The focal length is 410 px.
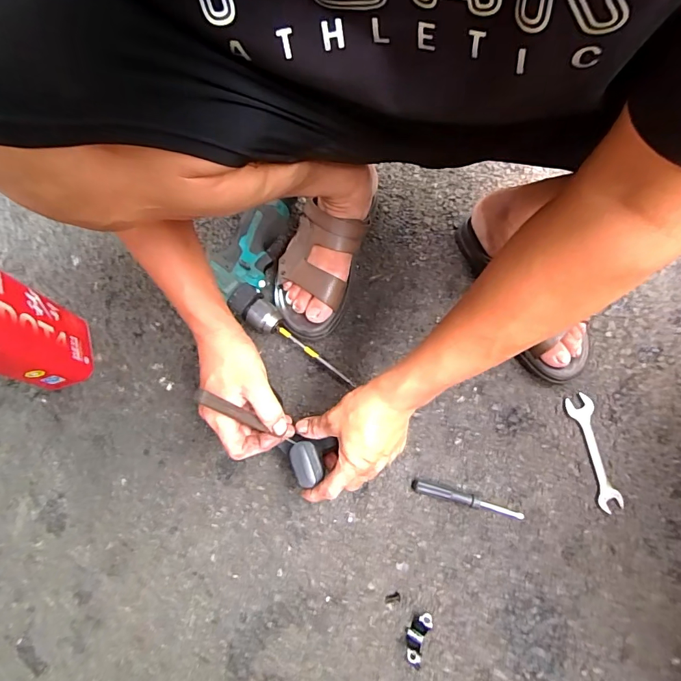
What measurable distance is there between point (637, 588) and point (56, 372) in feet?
2.361

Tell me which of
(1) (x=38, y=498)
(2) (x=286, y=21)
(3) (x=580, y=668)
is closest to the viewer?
(2) (x=286, y=21)

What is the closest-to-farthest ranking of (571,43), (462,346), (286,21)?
(571,43), (286,21), (462,346)

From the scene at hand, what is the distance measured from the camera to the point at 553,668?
1.442 ft

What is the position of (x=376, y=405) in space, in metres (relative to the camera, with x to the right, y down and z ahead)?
(0.033, 0.060, 0.376)

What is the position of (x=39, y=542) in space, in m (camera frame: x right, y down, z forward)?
(-0.352, 0.236, 0.478)

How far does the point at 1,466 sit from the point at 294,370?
0.378 m

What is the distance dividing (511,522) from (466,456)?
0.088m

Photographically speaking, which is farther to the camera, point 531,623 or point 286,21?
point 531,623

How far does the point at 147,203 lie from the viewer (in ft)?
0.792

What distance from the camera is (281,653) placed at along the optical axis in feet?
1.464

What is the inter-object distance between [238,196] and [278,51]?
0.097 m

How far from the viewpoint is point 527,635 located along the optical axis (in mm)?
450

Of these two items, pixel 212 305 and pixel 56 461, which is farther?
pixel 56 461

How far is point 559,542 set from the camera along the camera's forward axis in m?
0.479

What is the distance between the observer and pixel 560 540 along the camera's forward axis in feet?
1.573

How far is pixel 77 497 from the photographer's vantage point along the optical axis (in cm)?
49.2

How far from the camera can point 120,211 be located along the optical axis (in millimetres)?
237

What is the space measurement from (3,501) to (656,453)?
2.626 feet

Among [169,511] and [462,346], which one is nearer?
[462,346]

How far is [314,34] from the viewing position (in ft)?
0.674

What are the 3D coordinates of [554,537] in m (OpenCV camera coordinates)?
(0.252, 0.232, 0.480)

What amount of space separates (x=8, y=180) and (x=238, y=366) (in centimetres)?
22.5
